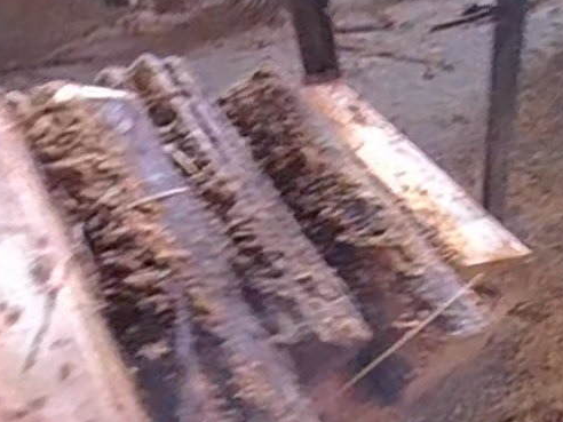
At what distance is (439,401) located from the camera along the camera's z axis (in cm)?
132.9

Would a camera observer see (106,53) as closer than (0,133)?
No

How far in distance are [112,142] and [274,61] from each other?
3.877 ft

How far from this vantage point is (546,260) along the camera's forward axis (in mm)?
1509

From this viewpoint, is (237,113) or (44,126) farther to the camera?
(237,113)

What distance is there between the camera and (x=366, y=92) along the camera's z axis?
1.879 meters

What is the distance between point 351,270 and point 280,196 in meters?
0.125

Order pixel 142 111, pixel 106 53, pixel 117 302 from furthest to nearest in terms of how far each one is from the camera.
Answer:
1. pixel 106 53
2. pixel 142 111
3. pixel 117 302

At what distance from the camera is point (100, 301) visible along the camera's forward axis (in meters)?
0.704

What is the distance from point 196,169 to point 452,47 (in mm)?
1251

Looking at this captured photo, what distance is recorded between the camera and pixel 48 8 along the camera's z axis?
7.290 ft

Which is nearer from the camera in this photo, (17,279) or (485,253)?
(17,279)

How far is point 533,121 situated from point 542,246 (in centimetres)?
36.7

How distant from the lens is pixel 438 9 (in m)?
2.026

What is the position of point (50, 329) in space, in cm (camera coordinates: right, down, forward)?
(-19.6, 10.3, 68.0)

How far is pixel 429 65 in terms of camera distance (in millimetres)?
1907

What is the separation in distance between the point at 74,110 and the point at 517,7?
0.512m

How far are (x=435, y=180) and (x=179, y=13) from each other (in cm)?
133.1

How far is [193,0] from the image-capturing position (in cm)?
216.6

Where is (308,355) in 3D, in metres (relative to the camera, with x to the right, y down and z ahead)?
(0.029, 0.145, 0.737)

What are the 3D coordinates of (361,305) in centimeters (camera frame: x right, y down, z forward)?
(9.1, 10.7, 81.4)

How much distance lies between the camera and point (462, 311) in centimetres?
83.2

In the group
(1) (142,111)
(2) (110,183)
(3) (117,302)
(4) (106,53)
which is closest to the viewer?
(3) (117,302)
